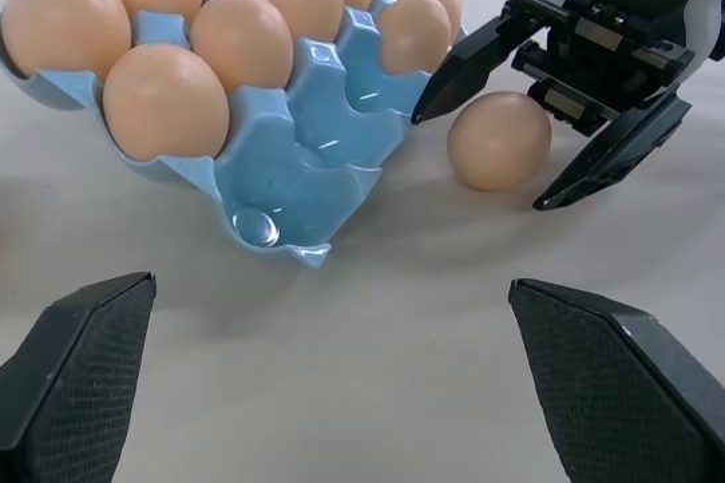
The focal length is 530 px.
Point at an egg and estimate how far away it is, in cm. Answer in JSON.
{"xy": [63, 23], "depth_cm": 15.5}
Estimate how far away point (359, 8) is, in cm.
23.0
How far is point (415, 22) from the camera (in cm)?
22.0
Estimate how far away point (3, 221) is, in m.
0.200
